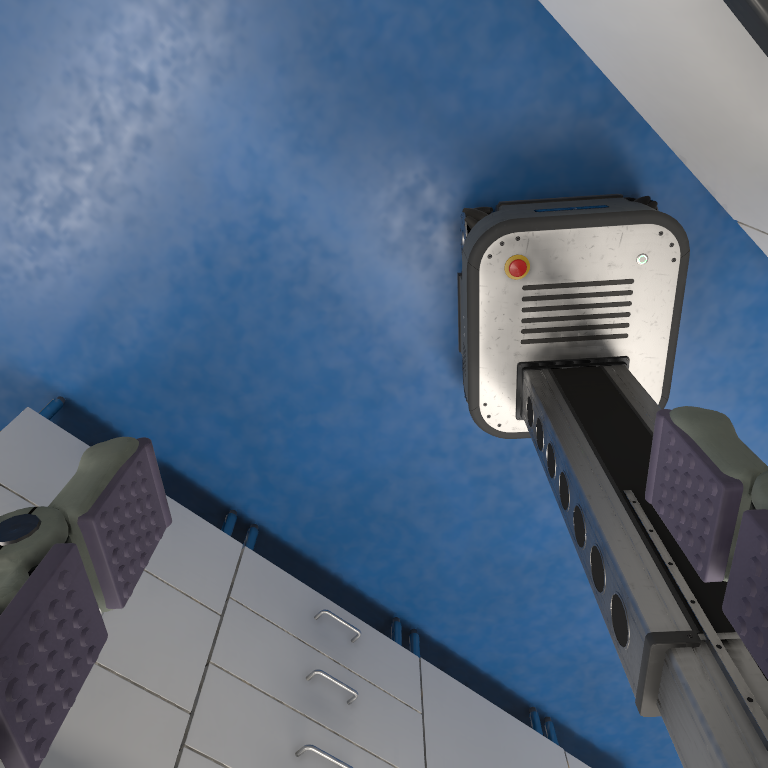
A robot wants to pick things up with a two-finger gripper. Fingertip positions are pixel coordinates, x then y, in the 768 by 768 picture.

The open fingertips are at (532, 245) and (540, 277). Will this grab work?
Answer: No

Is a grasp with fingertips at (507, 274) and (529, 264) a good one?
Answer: Yes

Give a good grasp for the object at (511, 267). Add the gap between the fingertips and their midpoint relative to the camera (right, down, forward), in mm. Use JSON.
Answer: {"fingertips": [[504, 276], [530, 258]], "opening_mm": 56, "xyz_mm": [248, -218, 1176]}

